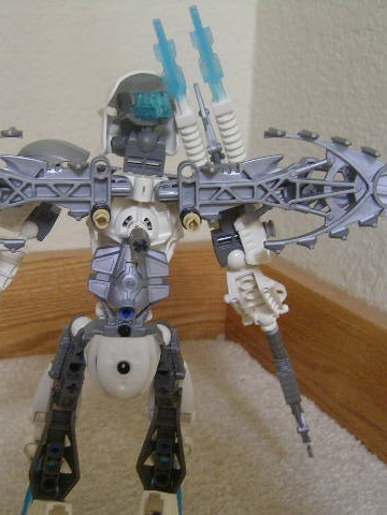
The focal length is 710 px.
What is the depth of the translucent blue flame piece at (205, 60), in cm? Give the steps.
Edges: (192, 6), (220, 101)
Actual size ≈ 4.2 cm
Size in pixels = √((220 − 192)² + (101 − 6)²) = 99 px
Distance = focal length × actual size ÷ size in pixels = 710 × 4.2 ÷ 99 = 30.1 cm
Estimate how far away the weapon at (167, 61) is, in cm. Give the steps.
Edges: (156, 18), (180, 102)
Actual size ≈ 3.7 cm
Size in pixels = √((180 − 156)² + (102 − 18)²) = 87 px
Distance = focal length × actual size ÷ size in pixels = 710 × 3.7 ÷ 87 = 30.2 cm
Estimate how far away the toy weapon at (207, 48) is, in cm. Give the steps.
Edges: (193, 5), (220, 101)
Actual size ≈ 4.2 cm
Size in pixels = √((220 − 193)² + (101 − 5)²) = 100 px
Distance = focal length × actual size ÷ size in pixels = 710 × 4.2 ÷ 100 = 29.8 cm
